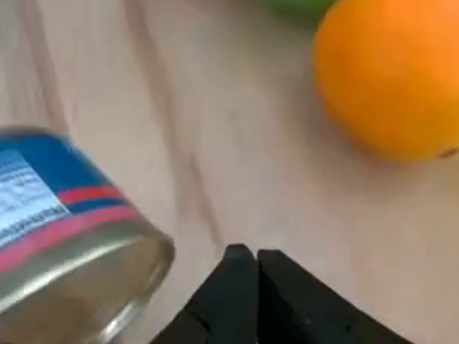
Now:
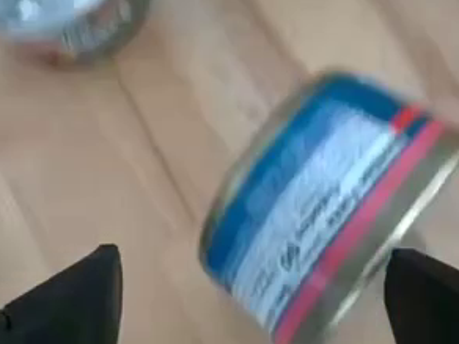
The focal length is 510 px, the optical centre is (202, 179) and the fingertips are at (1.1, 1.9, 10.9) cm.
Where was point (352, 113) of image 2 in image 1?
[25, 171]
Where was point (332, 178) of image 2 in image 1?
out of view
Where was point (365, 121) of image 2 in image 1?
[32, 183]
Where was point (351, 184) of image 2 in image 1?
out of view
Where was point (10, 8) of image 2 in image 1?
out of view
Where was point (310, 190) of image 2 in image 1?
out of view
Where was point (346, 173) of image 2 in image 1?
out of view
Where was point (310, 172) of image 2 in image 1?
out of view
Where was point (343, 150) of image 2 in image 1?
out of view
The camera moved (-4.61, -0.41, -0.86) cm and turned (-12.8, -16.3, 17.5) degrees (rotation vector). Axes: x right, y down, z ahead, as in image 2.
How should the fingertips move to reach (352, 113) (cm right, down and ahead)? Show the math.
Same point in image 1: (25, 171)
Lens distortion: small
Corrected for the turn = (25, 171) rotated by (12.8, 16.3, -17.5) degrees = (162, 90)
Parallax in x = 162 − 352 = -190 px
Pixels from centre = 162 − 202 = -40 px
Depth = (focal length × move right − pixels from centre × move ahead) / parallax = (510 × (-4.61) − (-40) × (-0.86)) / (-190) = (-2351.1 − 34.4) / (-190) = -2385.5 / (-190) = 12.6 cm
Right of the camera = (x − centre x) × depth / focal length = (352 − 202) × 12.6 / 510 = 3.7 cm
Down from the camera = (y − centre y) × depth / focal length = (113 − 179) × 12.6 / 510 = -1.6 cm
From the fingertips = (right, down, depth) − fingertips = (3.7, -1.6, 12.6) − (1.1, 1.9, 10.9) = (2.6, -3.5, 1.7) cm
Would closing now pinch that exact spot? no
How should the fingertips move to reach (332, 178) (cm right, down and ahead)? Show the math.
Same point in image 1: out of view, so can't triangulate
Depth by eye ≈ 11.8 cm
Right of the camera = (x − centre x) × depth / focal length = (332 − 202) × 11.8 / 510 = 3.0 cm
Down from the camera = (y − centre y) × depth / focal length = (178 − 179) × 11.8 / 510 = 0.0 cm
From the fingertips = (right, down, depth) − fingertips = (3.0, 0.0, 11.8) − (1.1, 1.9, 10.9) = (1.9, -1.9, 0.9) cm
Would closing now pinch that exact spot? maybe
